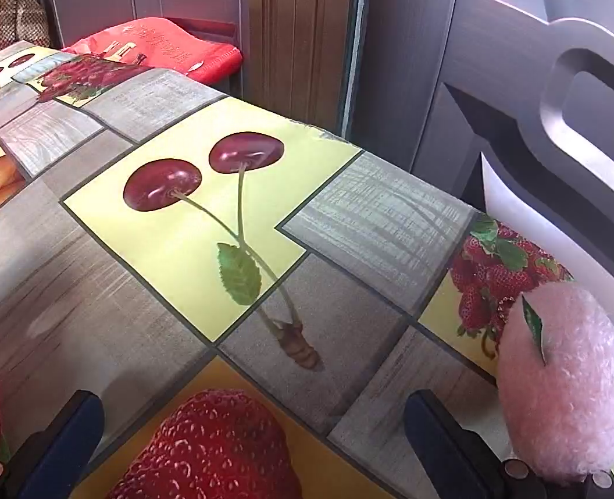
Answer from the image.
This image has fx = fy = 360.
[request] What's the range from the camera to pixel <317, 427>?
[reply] 104 millimeters
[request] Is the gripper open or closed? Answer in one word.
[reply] Open
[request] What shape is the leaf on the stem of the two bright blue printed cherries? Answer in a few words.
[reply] The cherries are dark red; leaf is oval.
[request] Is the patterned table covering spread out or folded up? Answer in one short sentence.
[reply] The table covering is spread out flat.
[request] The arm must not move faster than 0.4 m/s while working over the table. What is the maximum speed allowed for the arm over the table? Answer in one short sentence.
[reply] The arm's maximum allowed speed is 0.4 m/s.
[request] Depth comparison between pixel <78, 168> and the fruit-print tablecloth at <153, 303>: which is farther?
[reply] pixel <78, 168>
